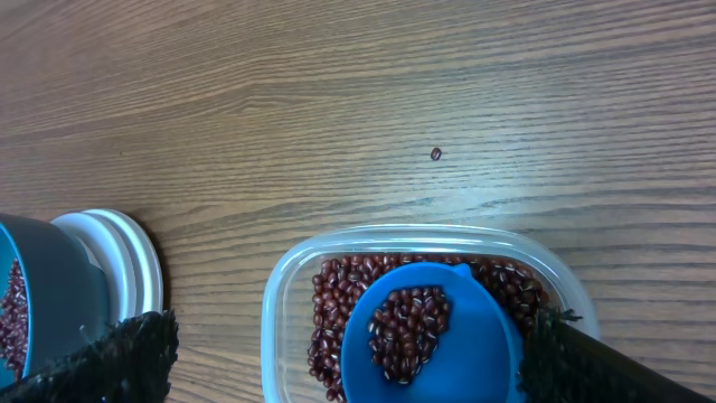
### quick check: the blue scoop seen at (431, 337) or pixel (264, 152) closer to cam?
the blue scoop seen at (431, 337)

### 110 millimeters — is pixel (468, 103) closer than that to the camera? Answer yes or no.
no

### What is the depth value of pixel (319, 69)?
285 millimeters

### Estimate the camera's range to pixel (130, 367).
76 millimeters

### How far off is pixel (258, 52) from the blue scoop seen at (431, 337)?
260 millimeters

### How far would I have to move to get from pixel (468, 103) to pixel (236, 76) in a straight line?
196 millimeters

